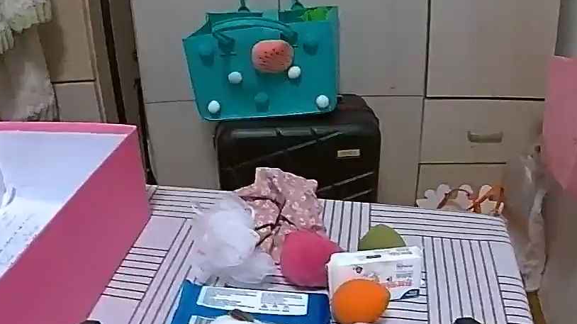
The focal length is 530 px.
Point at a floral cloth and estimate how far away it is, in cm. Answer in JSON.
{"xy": [288, 197], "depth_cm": 53.8}
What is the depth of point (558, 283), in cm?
118.5
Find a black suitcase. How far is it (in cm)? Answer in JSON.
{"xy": [298, 147], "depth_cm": 109.7}
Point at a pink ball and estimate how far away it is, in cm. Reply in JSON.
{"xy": [309, 257], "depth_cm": 46.1}
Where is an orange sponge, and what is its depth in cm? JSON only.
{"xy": [360, 301], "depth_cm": 40.8}
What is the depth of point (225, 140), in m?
1.105
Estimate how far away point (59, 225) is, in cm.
39.7
